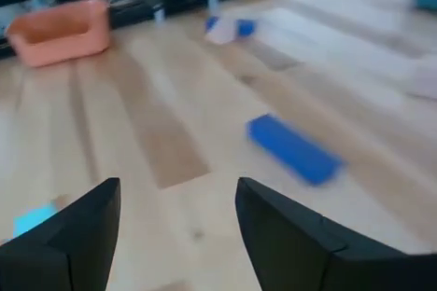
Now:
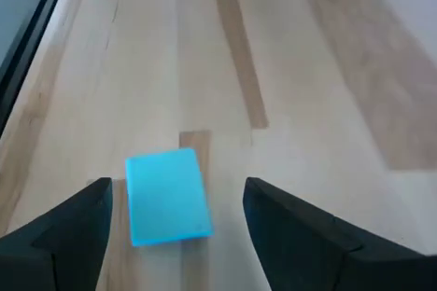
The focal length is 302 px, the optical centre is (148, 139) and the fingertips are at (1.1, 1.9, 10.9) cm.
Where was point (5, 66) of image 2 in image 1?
out of view
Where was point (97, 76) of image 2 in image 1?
[1, 175]
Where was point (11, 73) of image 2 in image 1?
out of view
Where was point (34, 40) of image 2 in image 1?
out of view
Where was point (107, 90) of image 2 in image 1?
[8, 184]
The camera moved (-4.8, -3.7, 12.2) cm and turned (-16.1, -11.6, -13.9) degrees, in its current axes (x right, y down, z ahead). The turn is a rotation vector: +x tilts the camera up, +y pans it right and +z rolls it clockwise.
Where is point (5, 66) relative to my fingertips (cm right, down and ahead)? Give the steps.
Match in image 1: out of view, so can't triangulate
Depth by eye: about 23.2 cm
Right of the camera = (x - centre x) * depth / focal length = (5 - 148) * 23.2 / 302 = -11.0 cm
Down from the camera = (y - centre y) * depth / focal length = (66 - 139) * 23.2 / 302 = -5.6 cm
From the fingertips = (right, down, depth) - fingertips = (-11.0, -5.6, 23.2) - (1.1, 1.9, 10.9) = (-12.1, -7.5, 12.3) cm
Between the fingers? no
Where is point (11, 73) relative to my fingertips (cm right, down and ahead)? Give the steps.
Match in image 1: out of view, so can't triangulate
Depth by eye: about 22.7 cm
Right of the camera = (x - centre x) * depth / focal length = (11 - 148) * 22.7 / 302 = -10.3 cm
Down from the camera = (y - centre y) * depth / focal length = (73 - 139) * 22.7 / 302 = -5.0 cm
From the fingertips = (right, down, depth) - fingertips = (-10.3, -5.0, 22.7) - (1.1, 1.9, 10.9) = (-11.4, -6.9, 11.8) cm
Between the fingers? no
